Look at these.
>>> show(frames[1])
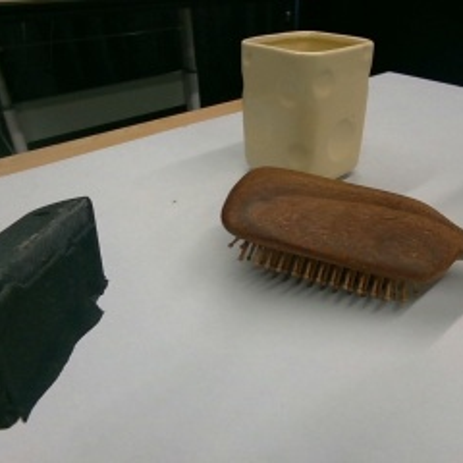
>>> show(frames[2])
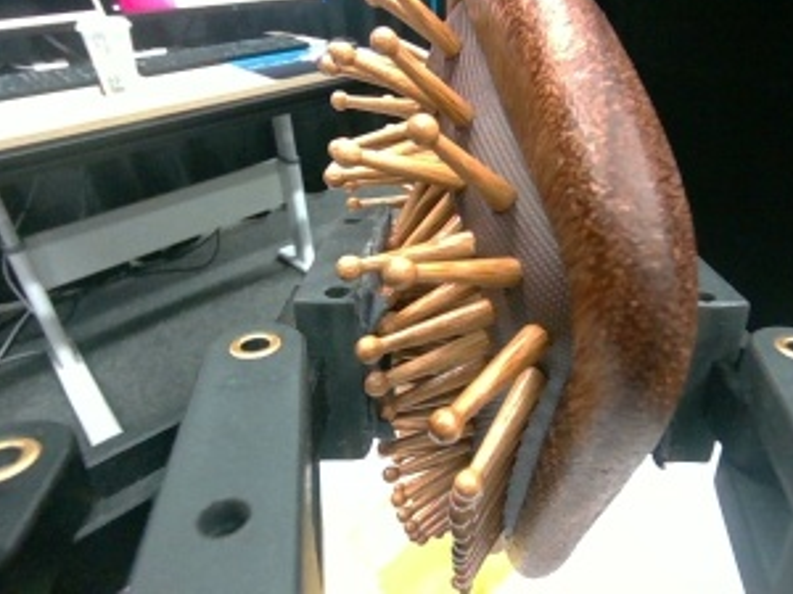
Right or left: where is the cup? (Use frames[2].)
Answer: left
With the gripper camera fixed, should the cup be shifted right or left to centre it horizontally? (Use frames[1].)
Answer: left
